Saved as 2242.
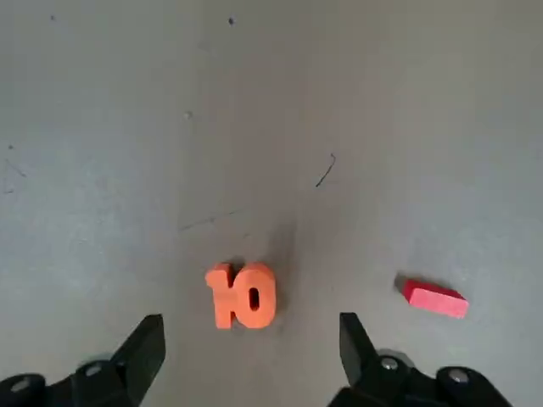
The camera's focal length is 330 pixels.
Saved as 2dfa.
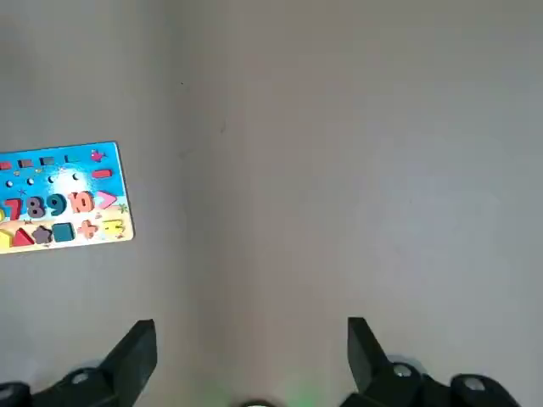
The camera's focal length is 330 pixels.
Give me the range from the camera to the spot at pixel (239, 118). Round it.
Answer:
Relative to the camera, the spot at pixel (239, 118) sits at a depth of 56 cm.
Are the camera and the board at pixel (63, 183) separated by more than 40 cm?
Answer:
Yep.
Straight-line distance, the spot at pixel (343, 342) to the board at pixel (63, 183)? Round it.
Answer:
Taking depth into account, the spot at pixel (343, 342) and the board at pixel (63, 183) are 60 cm apart.
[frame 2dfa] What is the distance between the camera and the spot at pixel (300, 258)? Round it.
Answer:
The camera depth at the spot at pixel (300, 258) is 61 cm.
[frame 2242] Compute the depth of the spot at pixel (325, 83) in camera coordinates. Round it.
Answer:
The spot at pixel (325, 83) is at a depth of 18 cm.
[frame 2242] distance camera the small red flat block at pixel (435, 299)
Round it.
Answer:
Seen from the camera, the small red flat block at pixel (435, 299) lies at a depth of 18 cm.
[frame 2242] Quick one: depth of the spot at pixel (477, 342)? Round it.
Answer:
The range from the camera to the spot at pixel (477, 342) is 19 cm.
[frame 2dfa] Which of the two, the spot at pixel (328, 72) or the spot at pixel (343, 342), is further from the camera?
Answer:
Measured from the camera, the farther of the spot at pixel (328, 72) and the spot at pixel (343, 342) is the spot at pixel (343, 342).
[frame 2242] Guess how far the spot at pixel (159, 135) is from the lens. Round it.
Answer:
The camera depth at the spot at pixel (159, 135) is 19 cm.
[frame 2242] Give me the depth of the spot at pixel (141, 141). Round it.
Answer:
The camera sees the spot at pixel (141, 141) at a depth of 19 cm.
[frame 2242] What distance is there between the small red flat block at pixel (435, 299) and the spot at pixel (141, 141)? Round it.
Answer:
The Euclidean distance from the small red flat block at pixel (435, 299) to the spot at pixel (141, 141) measures 19 cm.
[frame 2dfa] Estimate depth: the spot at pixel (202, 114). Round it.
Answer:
The distance from the camera to the spot at pixel (202, 114) comes out to 56 cm.
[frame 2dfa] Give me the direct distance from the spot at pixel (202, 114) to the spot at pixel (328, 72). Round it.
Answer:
The distance separating the spot at pixel (202, 114) and the spot at pixel (328, 72) is roughly 22 cm.
